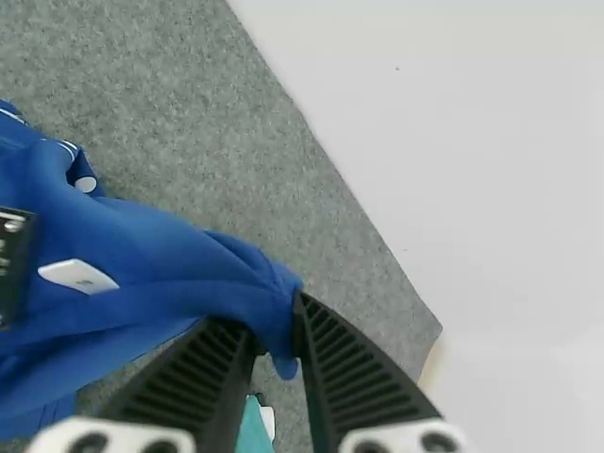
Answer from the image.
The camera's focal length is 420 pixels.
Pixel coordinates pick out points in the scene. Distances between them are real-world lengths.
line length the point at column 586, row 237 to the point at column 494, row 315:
174mm
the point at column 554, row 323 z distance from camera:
514mm
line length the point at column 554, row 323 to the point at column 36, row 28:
593mm
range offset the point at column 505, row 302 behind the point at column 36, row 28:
228mm
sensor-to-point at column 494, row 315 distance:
559mm
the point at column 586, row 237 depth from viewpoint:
426mm
